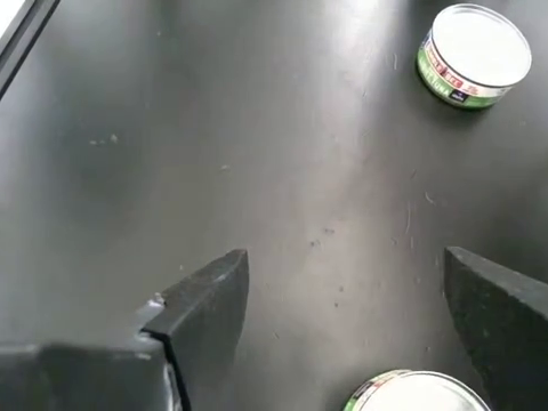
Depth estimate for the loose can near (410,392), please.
18.5 cm

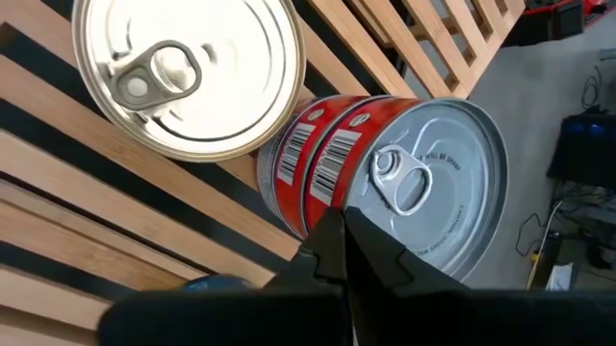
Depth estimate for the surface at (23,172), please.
13.7 cm

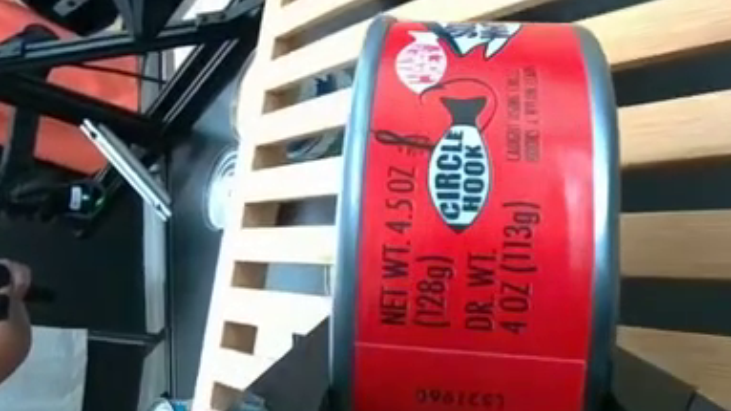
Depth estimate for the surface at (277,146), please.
30.0 cm

